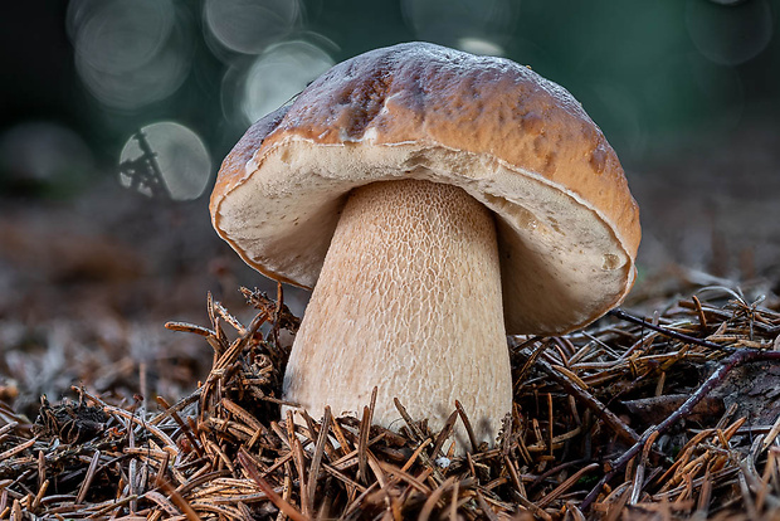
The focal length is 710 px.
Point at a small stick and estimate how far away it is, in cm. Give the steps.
Pixel: (668, 331)
Edges: (608, 312), (732, 351)
Apparent size = √((732 − 608)² + (351 − 312)²) = 130 px
True size ≈ 3.7 cm
Distance = focal length × true size ÷ apparent size = 710 × 3.7 ÷ 130 = 20.2 cm
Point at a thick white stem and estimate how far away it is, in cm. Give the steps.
Pixel: (408, 313)
Edges: (395, 427), (420, 183)
Apparent size = √((420 − 395)² + (427 − 183)²) = 245 px
True size ≈ 6.0 cm
Distance = focal length × true size ÷ apparent size = 710 × 6.0 ÷ 245 = 17.4 cm
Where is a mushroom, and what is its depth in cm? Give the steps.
Pixel: (429, 228)
Edges: (229, 243), (637, 213)
Apparent size = √((637 − 229)² + (243 − 213)²) = 409 px
True size ≈ 9.7 cm
Distance = focal length × true size ÷ apparent size = 710 × 9.7 ÷ 409 = 16.8 cm
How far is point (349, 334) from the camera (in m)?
0.171
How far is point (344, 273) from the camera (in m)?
0.180
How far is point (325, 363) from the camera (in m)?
0.170
